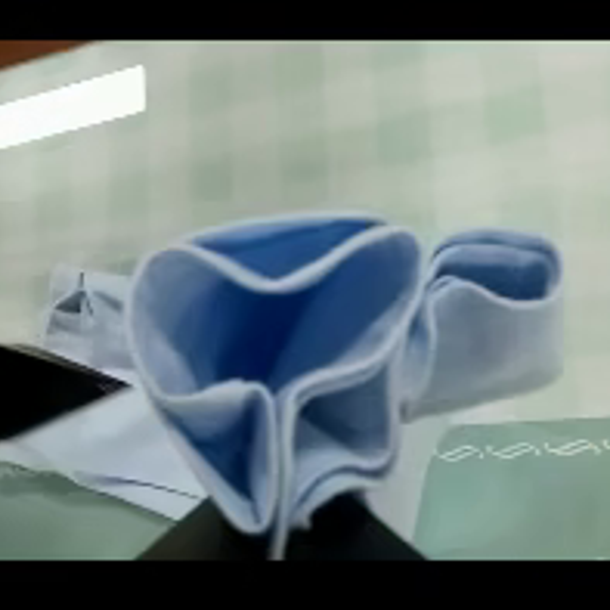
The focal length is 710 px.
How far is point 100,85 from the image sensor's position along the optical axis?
2.094 feet

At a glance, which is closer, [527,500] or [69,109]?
[527,500]

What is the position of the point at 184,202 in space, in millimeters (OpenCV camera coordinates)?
(-99, -84, 583)

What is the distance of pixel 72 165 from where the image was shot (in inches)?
24.77

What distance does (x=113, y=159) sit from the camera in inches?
24.26

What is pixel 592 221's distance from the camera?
1.577ft

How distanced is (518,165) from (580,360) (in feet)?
0.46

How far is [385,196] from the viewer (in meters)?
0.53

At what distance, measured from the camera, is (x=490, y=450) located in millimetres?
462

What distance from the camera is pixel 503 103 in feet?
1.70

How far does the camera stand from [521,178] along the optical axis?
0.50m

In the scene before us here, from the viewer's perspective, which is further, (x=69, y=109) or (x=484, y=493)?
(x=69, y=109)

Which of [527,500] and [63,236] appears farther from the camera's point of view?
[63,236]

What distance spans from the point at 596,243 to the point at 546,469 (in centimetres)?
15.1

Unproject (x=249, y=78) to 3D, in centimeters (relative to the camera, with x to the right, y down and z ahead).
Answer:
(-4.6, -18.5, 58.9)

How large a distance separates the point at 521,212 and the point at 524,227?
0.01 metres

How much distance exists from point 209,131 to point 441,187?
0.656 feet

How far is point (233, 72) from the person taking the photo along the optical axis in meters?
0.60

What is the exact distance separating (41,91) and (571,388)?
1.717 feet

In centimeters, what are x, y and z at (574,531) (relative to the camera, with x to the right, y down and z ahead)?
(16.3, 13.7, 43.3)

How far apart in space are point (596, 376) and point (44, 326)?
432 mm
